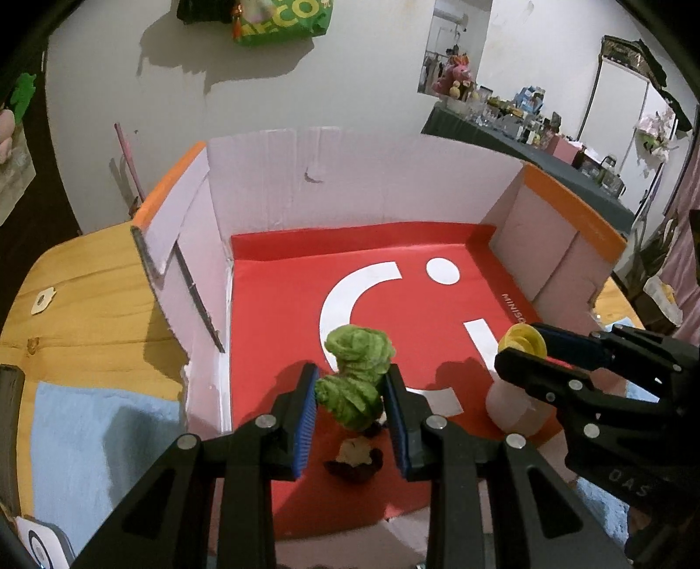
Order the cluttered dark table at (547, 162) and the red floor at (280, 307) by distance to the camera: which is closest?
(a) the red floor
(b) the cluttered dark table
a
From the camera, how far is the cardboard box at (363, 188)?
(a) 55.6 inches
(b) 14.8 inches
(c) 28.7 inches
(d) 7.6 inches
d
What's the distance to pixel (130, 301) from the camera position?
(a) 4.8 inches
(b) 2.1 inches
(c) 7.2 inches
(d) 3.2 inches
c
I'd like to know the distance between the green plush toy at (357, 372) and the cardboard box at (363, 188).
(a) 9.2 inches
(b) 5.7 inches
b
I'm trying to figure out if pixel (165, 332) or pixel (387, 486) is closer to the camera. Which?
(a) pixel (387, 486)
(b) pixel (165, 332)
a
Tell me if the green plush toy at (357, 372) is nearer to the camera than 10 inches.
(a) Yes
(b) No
a
